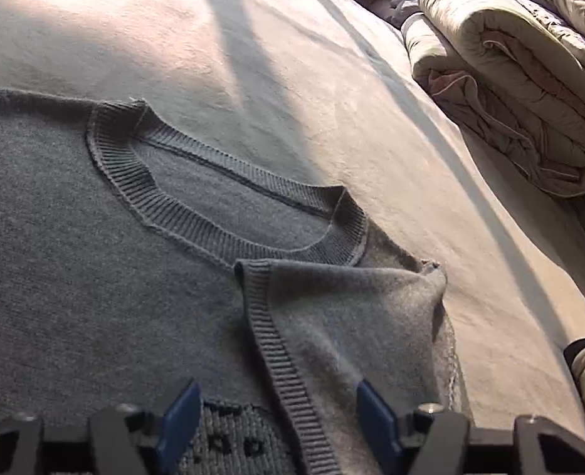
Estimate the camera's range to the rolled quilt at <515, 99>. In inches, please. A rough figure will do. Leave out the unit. 33
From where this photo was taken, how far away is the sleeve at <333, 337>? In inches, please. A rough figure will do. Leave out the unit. 10
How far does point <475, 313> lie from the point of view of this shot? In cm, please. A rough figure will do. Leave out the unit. 38
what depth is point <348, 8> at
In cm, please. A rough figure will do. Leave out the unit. 107
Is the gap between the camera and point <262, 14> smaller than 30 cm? no
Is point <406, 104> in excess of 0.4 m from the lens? yes
